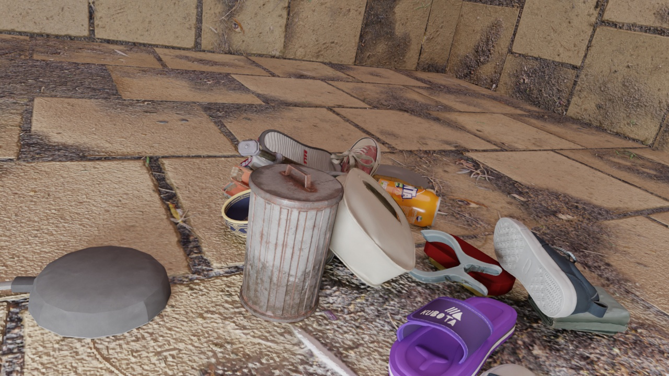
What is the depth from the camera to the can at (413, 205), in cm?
104.3
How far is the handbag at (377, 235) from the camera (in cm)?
82.9
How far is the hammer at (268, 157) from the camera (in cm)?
79.1
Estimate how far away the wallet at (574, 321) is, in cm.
79.9
